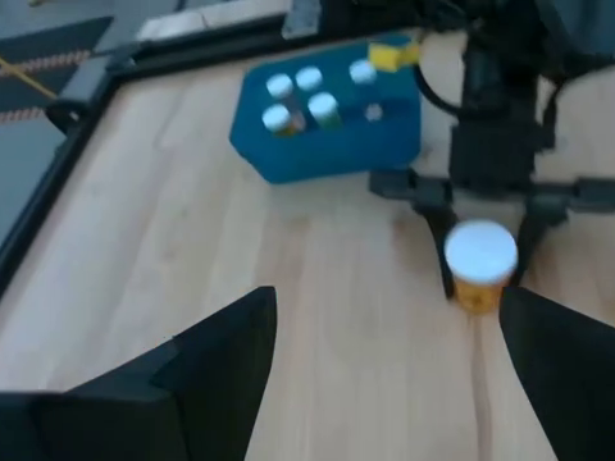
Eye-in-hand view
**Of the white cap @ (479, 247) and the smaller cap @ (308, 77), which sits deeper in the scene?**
the smaller cap

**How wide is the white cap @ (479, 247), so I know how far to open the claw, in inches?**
1.8 in

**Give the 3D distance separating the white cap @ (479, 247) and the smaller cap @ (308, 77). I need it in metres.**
0.262 m

